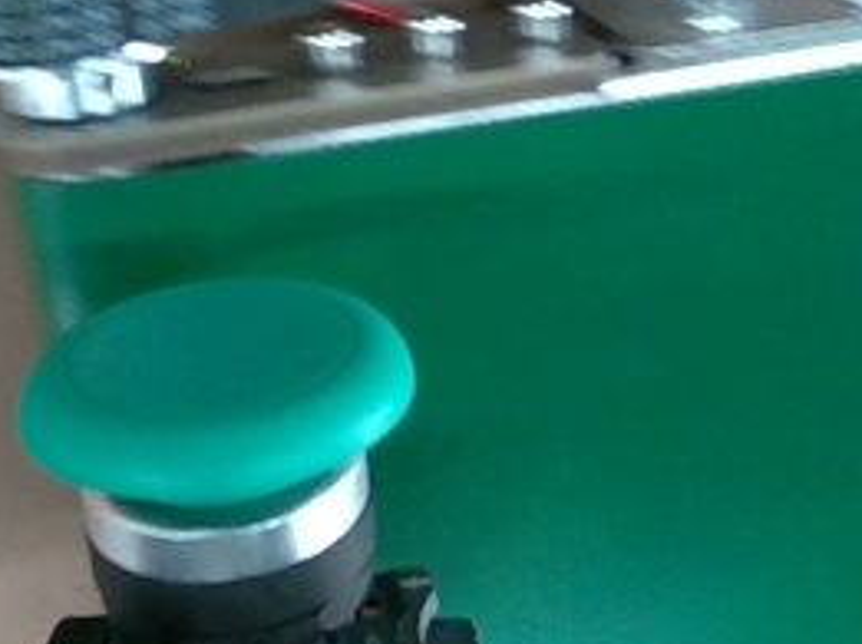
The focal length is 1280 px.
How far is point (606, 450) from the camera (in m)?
0.194
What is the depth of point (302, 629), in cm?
12.5
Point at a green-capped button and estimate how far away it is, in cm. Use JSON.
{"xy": [216, 391], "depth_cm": 12.4}
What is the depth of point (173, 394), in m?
0.124
